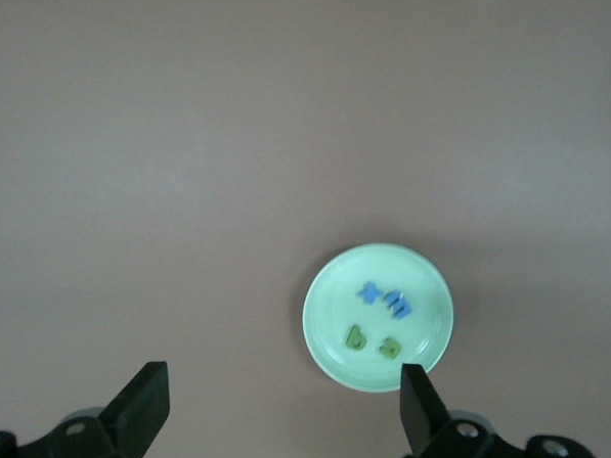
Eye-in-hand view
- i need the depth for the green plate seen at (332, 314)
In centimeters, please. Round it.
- 54 centimeters.
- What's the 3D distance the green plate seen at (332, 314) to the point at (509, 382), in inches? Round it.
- 11 inches.
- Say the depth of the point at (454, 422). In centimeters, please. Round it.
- 11 centimeters.
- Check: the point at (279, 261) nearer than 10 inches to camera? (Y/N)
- N.
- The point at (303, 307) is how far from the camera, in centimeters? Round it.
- 52 centimeters.
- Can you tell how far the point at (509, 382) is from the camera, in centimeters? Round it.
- 56 centimeters.
